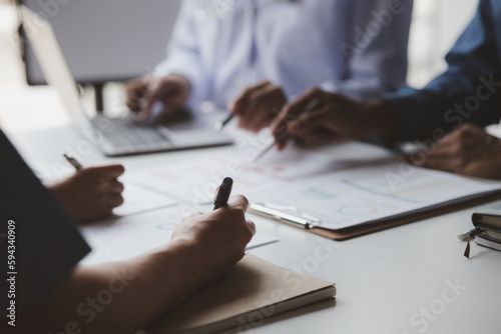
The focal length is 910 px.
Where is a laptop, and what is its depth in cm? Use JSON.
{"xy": [107, 126], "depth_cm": 144.5}
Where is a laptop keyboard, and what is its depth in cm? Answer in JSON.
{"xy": [128, 132], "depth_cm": 140.9}
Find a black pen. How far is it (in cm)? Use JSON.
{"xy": [285, 132], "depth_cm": 127.1}
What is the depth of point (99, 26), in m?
1.635
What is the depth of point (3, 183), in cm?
77.6
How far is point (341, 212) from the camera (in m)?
1.039
